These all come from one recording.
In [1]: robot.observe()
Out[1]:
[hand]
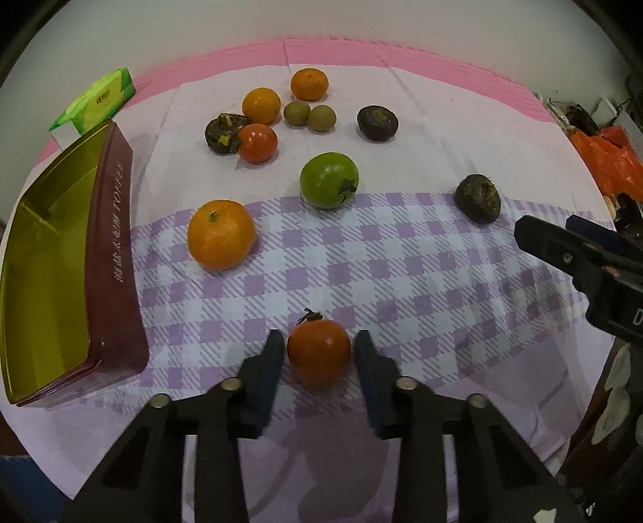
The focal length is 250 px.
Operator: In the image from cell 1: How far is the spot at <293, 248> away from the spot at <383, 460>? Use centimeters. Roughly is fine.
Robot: 14 cm.
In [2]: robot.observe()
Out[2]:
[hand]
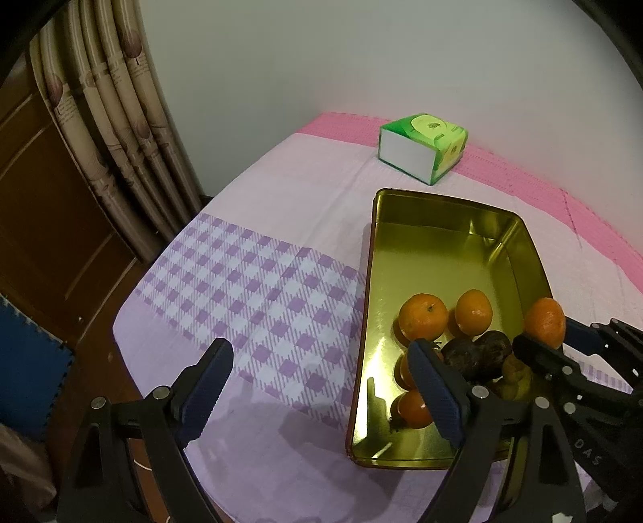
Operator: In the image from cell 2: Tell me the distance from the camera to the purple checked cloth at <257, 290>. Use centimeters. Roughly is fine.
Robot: 23 cm.
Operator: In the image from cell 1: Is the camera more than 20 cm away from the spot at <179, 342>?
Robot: Nope.
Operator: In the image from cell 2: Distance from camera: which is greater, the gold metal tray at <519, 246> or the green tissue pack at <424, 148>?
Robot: The green tissue pack.
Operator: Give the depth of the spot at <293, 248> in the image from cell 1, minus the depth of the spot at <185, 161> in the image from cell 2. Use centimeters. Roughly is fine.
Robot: -72 cm.
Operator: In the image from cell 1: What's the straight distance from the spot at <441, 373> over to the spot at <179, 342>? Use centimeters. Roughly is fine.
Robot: 16 cm.
